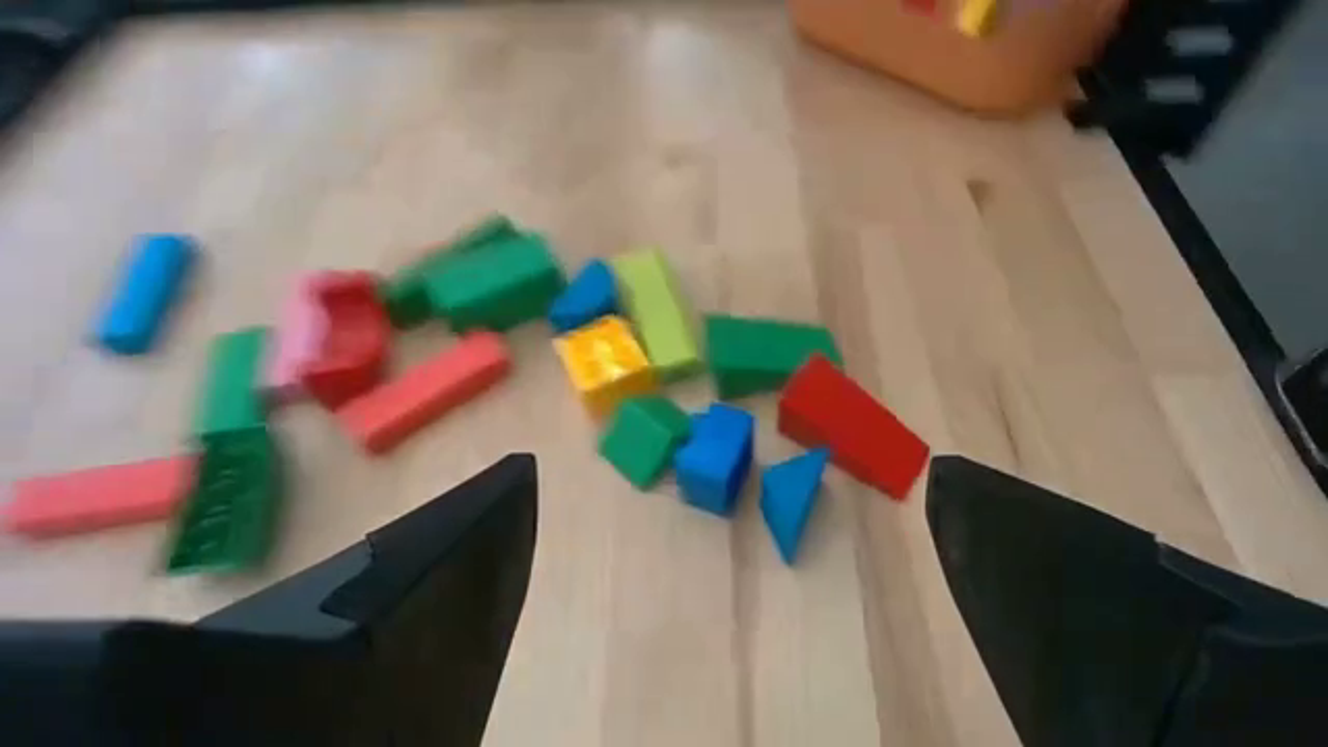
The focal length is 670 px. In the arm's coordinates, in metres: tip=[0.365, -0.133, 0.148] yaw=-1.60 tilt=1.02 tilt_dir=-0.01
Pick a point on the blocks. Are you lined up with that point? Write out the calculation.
Blocks: at (667, 374)
Spot straight below the gripper: (714, 713)
Error right in the picture ≈ -0.016 m
Error up in the picture ≈ 0.140 m
Picture right, in the arm's axes = (cos(yaw), sin(yaw)) = (cos(-1.60), sin(-1.60)) = (-0.029, -1.000)
Picture up, in the arm's axes = (-sin(yaw), cos(yaw)) = (1.000, -0.029)
Move = error right × picture right + error up × picture up = -0.016 × (-0.029, -1.000) + 0.140 × (1.000, -0.029) = (0.140, 0.012) m
New position = tip + move = (0.365, -0.133) + (0.140, 0.012) = (0.505, -0.121) m
Length of the move = √(0.140² + 0.012²) = 0.141 m
Lined up (within 0.02 m)? 0.141 ≥ 0.02, so no
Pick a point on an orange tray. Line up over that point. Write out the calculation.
Orange tray: at (976, 42)
Spot straight below the gripper: (714, 713)
Error right in the picture ≈ 0.157 m
Error up in the picture ≈ 0.325 m
Picture right, in the arm's axes = (cos(yaw), sin(yaw)) = (cos(-1.60), sin(-1.60)) = (-0.029, -1.000)
Picture up, in the arm's axes = (-sin(yaw), cos(yaw)) = (1.000, -0.029)
Move = error right × picture right + error up × picture up = 0.157 × (-0.029, -1.000) + 0.325 × (1.000, -0.029) = (0.320, -0.166) m
New position = tip + move = (0.365, -0.133) + (0.320, -0.166) = (0.685, -0.299) m
Length of the move = √(0.320² + (-0.166)²) = 0.360 m
Lined up before the move (within 0.02 m)? 0.360 ≥ 0.02, so no
